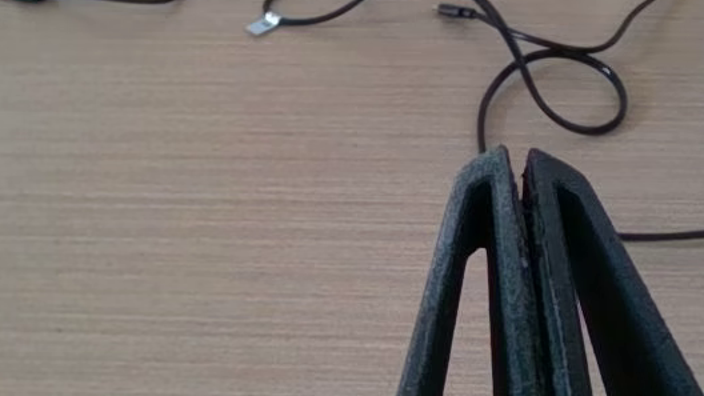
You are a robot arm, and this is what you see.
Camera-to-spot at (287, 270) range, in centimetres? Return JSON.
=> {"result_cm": 35.6}
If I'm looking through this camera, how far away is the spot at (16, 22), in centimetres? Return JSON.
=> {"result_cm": 49.4}
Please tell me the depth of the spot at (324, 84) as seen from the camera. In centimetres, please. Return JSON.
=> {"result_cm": 43.7}
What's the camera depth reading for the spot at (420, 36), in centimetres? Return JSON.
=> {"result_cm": 45.8}
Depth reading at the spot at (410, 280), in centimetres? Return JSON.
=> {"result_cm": 34.7}
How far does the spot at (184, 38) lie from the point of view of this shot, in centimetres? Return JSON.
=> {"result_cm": 47.3}
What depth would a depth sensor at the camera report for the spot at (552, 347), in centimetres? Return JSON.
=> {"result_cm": 9.1}
